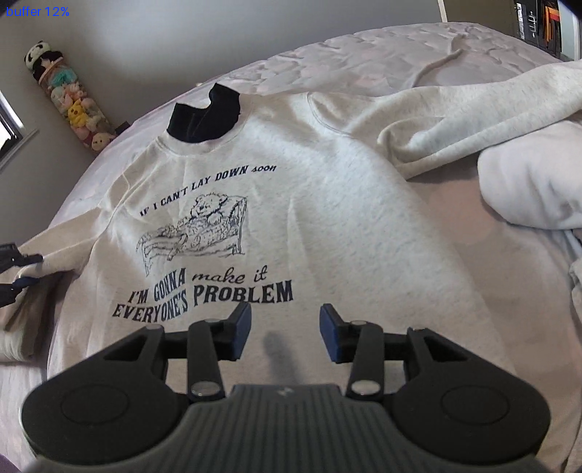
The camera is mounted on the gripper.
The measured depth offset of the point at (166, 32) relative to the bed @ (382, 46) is 657 millimeters.
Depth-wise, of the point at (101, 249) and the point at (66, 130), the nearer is the point at (101, 249).
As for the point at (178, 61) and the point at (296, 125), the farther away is the point at (178, 61).
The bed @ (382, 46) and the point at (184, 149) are 574 millimeters apart.
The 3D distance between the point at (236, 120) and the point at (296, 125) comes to 121 millimeters.
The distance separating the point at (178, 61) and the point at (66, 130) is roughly 1002 millimeters.
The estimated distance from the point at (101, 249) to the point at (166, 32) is 1664 millimeters.
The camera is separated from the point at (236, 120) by 413 millimeters.
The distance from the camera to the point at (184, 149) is 426 millimeters.
